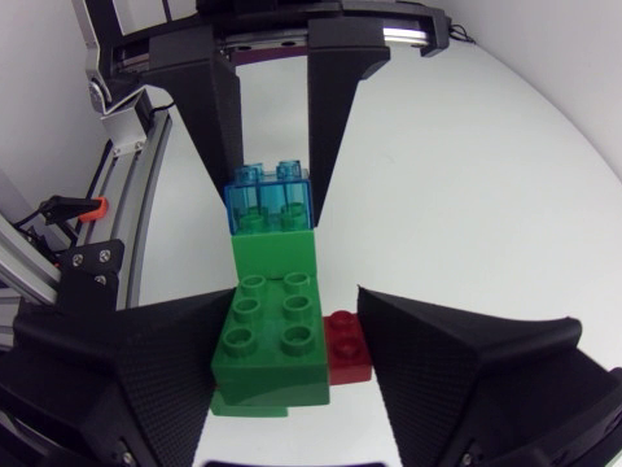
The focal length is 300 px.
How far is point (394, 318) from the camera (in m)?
0.076
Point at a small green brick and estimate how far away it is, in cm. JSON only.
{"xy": [223, 410], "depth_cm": 9.3}
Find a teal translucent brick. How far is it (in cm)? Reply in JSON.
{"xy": [266, 195], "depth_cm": 11.3}
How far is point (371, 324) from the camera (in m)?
0.092
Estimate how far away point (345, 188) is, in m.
0.342
